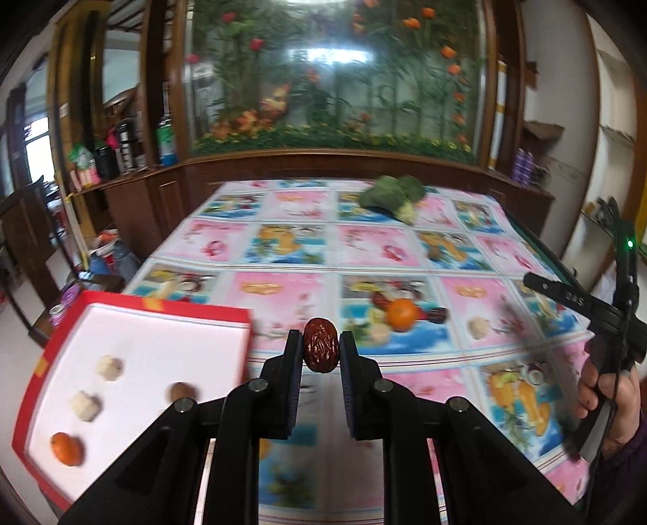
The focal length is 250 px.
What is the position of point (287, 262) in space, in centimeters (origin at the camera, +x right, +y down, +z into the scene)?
(-4.6, -1.5, 34.6)

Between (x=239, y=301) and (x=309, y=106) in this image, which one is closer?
(x=239, y=301)

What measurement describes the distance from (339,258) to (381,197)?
18.5cm

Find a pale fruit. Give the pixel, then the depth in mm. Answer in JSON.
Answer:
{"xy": [479, 327], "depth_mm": 248}

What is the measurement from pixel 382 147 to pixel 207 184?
3.211ft

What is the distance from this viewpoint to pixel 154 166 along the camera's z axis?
1.119 meters

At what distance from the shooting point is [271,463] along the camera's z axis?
5.63 inches

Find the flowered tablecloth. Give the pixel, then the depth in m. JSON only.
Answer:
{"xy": [404, 242], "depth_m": 0.395}

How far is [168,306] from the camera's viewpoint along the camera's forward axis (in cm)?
23.3

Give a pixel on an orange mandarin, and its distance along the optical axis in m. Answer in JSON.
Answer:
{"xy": [402, 314], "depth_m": 0.236}

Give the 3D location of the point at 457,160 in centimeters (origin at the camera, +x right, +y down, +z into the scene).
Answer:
(78.0, -64.6, 116.2)

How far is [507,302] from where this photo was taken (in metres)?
0.280

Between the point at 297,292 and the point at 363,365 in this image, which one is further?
the point at 297,292

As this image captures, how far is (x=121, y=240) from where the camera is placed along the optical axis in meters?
1.270

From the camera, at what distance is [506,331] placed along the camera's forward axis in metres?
0.240

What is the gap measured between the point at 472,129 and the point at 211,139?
149.3 centimetres

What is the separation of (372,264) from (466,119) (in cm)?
136.4

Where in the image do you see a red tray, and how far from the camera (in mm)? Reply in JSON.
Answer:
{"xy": [239, 319], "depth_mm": 237}

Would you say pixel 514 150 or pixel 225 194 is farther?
pixel 514 150

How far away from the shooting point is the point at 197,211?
1.538 feet

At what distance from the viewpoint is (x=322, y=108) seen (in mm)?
1081
